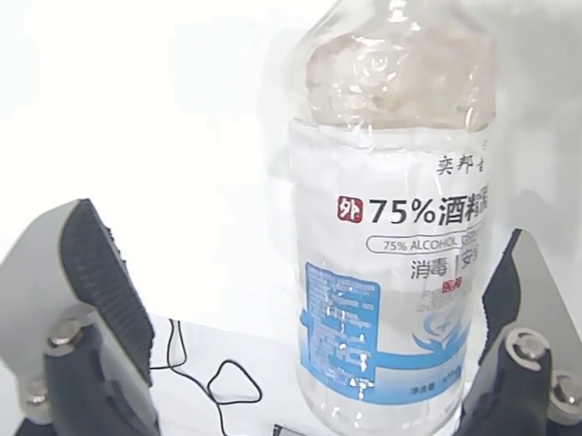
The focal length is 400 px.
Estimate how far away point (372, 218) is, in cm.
10.3
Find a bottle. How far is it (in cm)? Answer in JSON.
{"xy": [394, 97], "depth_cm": 9.6}
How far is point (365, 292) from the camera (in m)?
0.109
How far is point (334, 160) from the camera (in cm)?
10.1
